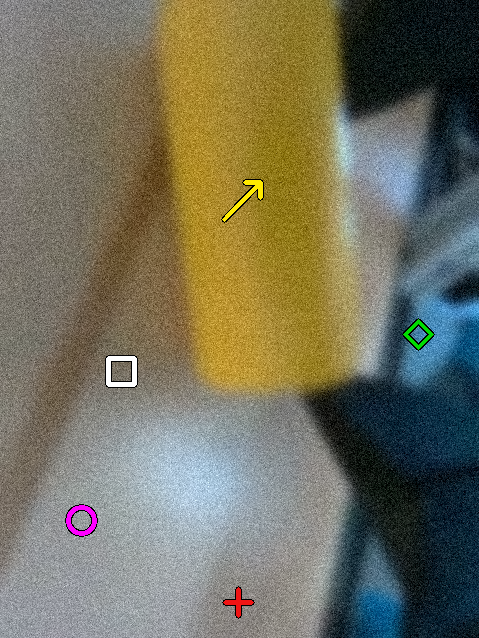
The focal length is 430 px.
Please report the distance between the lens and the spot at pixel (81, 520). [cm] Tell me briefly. About 7.4 centimeters from the camera.
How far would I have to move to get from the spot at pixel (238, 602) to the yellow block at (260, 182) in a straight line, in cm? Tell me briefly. I'd say 9.4 centimeters.
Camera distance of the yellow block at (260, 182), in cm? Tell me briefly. It's 6.8 centimeters away.
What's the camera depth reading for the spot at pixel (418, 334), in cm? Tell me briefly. Close to 16.7 centimeters.
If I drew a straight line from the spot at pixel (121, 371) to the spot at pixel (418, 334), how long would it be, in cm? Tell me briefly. Looks like 12.7 centimeters.
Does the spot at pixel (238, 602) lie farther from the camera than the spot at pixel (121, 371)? Yes.
